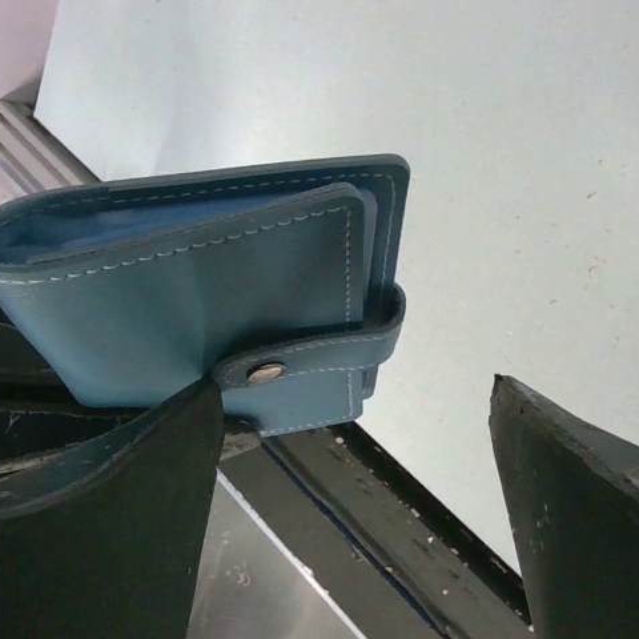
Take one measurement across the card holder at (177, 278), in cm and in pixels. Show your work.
Actual size: about 8.1 cm
Opposite edges: (16, 326), (399, 286)
Size in the image = sqrt((399 - 16)^2 + (326 - 286)^2) = 385 px
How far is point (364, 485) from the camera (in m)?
0.427
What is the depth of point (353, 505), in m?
0.435
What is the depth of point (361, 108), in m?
0.382
